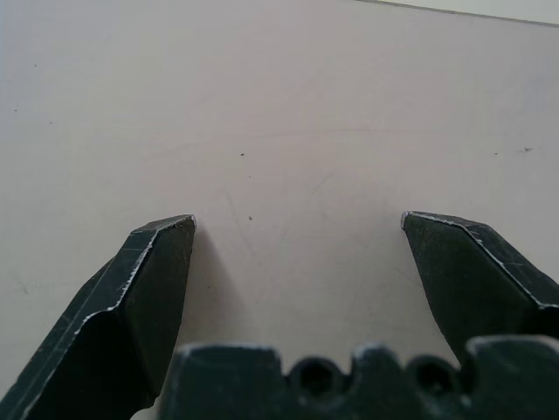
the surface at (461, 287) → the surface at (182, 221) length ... 0.07 m.
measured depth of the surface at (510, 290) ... 0.06 m.
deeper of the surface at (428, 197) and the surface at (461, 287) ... The surface at (428, 197).
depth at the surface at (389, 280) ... 0.10 m.
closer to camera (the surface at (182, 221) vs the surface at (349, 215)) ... The surface at (182, 221).
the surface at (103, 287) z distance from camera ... 0.06 m.
